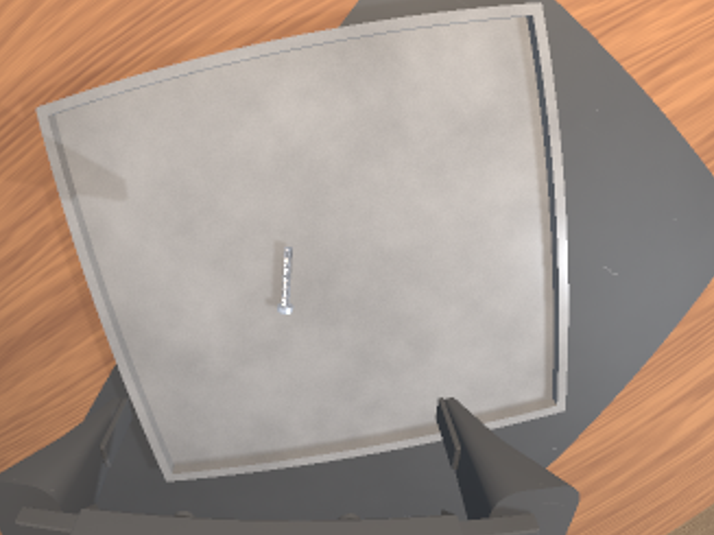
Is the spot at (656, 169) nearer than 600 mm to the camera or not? yes
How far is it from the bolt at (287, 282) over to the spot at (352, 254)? 34 mm
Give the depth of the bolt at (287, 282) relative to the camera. 252 mm
